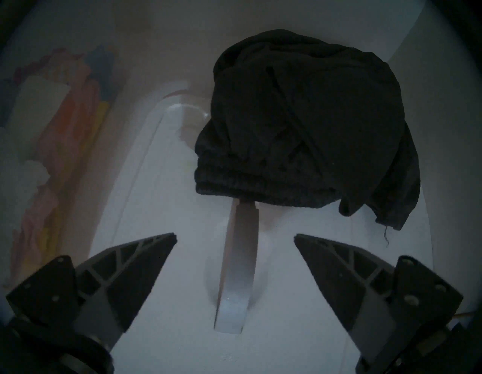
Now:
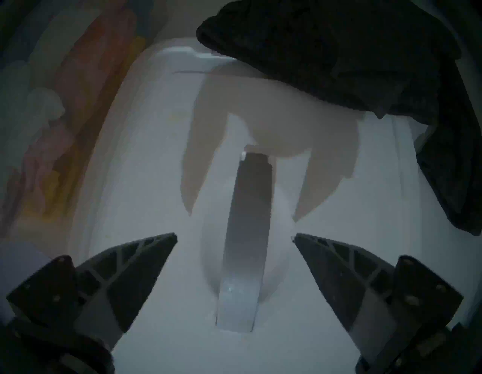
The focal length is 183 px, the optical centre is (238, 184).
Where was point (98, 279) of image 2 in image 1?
on the gripper
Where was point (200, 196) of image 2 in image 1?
hidden
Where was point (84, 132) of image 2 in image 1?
[64, 192]
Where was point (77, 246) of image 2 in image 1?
hidden
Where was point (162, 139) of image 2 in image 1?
[133, 194]
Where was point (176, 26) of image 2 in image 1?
[134, 87]
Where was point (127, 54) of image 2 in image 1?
[94, 119]
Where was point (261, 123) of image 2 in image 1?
hidden
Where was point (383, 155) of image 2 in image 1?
hidden
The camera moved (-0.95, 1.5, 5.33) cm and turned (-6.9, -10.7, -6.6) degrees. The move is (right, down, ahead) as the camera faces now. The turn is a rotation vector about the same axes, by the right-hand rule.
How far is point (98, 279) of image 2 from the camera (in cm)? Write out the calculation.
In image 1: it moves with the camera, so can't triangulate
Depth ≈ 5.7 cm
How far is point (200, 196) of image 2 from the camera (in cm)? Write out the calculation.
In image 1: hidden, so can't triangulate
Depth ≈ 14.4 cm
